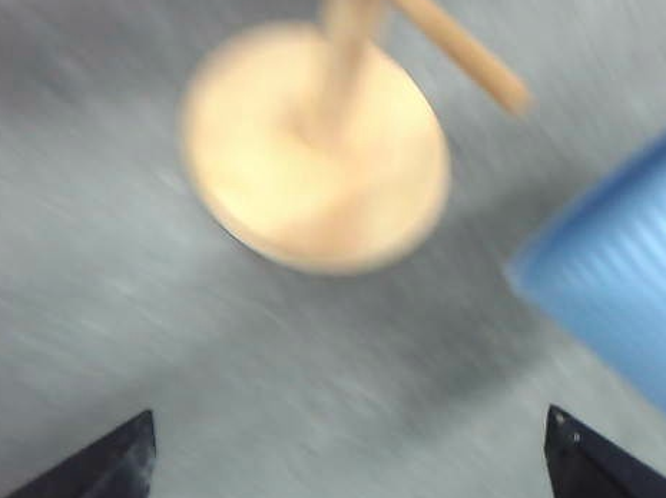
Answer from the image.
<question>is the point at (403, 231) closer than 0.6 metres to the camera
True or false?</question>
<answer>true</answer>
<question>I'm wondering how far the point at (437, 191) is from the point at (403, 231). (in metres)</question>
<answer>0.035 metres</answer>
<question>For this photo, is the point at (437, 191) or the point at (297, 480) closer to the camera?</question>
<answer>the point at (297, 480)</answer>
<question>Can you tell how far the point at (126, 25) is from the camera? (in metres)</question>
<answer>0.409 metres</answer>
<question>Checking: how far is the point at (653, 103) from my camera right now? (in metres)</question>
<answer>0.451 metres</answer>
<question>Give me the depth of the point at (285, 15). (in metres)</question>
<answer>0.432 metres</answer>
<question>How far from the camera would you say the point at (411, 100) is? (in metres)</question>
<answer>0.403 metres</answer>
